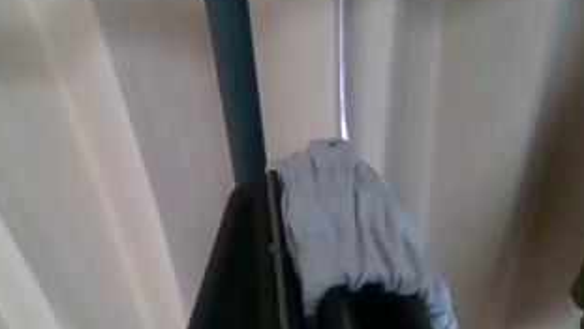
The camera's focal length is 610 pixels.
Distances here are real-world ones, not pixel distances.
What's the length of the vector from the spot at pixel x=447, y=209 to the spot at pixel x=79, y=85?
Around 43.6 cm.
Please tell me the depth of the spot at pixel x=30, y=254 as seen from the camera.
It's 68.6 cm away.
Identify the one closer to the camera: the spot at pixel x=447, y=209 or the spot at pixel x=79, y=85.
The spot at pixel x=79, y=85, I think.
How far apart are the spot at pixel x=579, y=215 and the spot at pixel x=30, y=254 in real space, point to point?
Somewhere around 66.6 cm.
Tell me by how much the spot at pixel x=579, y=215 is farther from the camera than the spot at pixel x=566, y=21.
18.7 cm more distance.
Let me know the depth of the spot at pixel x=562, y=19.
It's 58.3 cm away.
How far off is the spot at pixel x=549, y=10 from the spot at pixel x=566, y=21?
Best guess: 2.4 cm.
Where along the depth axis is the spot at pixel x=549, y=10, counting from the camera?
Looks like 57.4 cm.
